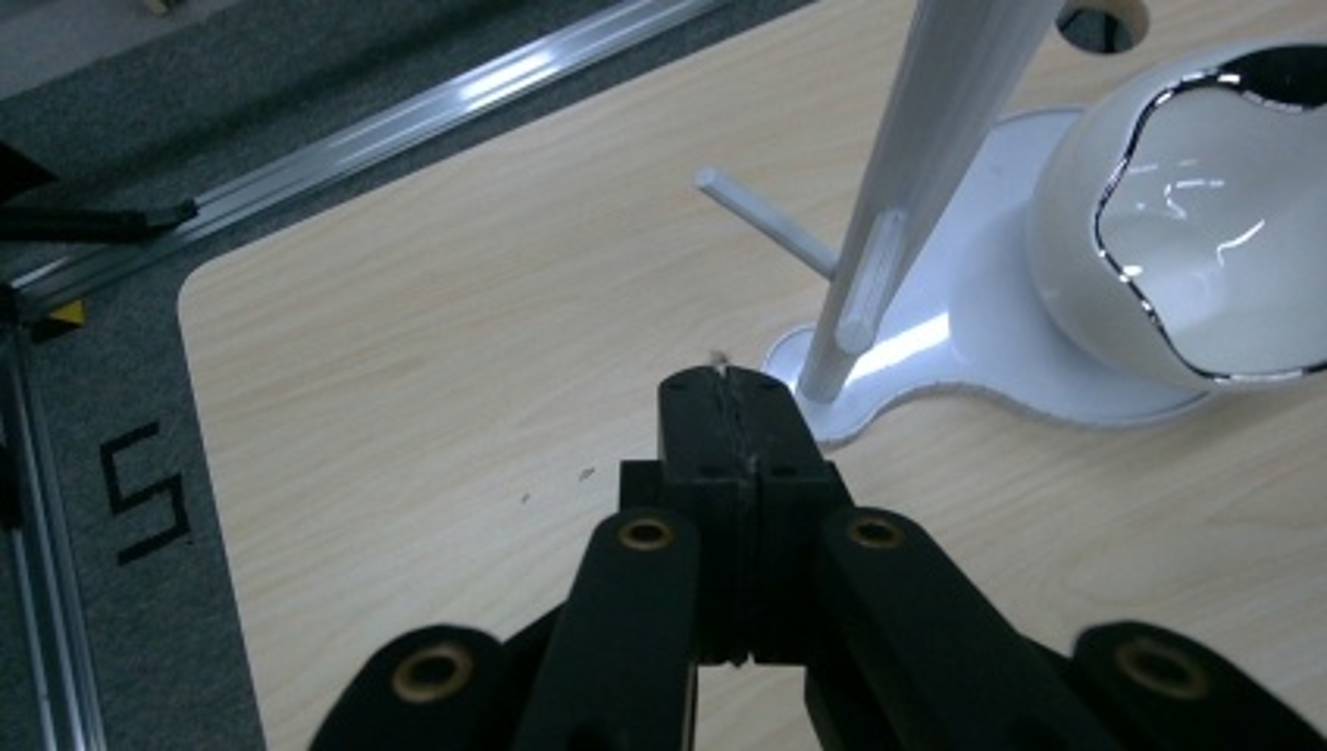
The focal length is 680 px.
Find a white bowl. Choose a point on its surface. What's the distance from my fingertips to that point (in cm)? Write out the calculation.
Where the fingertips would meet: pixel (721, 421), depth ≈ 11.4 cm
White bowl: pixel (1178, 214), depth ≈ 31.0 cm
Ahead = object depth - fingertip depth = 31.0 - 11.4 = 19.6 cm
Right of the fingertips ≈ 22.7 cm
Down from the fingertips ≈ -8.2 cm
Distance = √(ahead² + right² + down²) = √(19.6² + 22.7² + (-8.2)²) = 31.1 cm
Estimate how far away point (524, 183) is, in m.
0.387
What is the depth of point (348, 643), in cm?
32.8
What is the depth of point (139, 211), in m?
1.158
